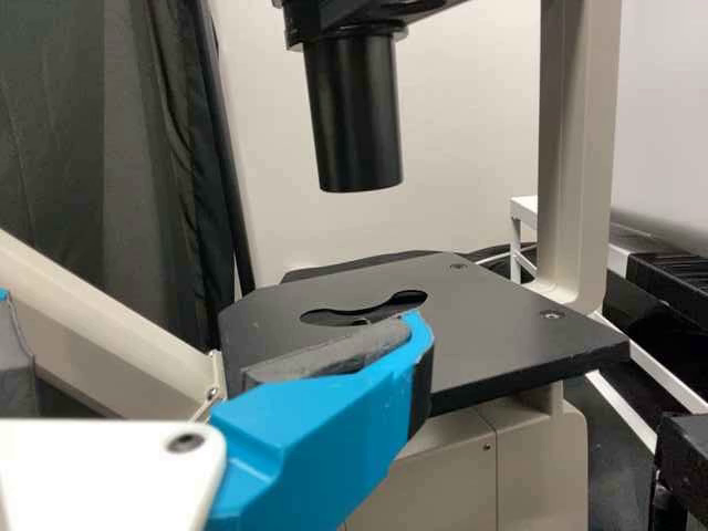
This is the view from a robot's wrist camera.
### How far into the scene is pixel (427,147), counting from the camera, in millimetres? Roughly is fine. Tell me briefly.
About 875 millimetres.

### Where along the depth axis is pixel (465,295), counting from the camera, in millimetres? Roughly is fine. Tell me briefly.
About 300 millimetres from the camera.

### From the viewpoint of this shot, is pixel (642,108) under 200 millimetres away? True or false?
False

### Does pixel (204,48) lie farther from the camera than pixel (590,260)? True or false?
True

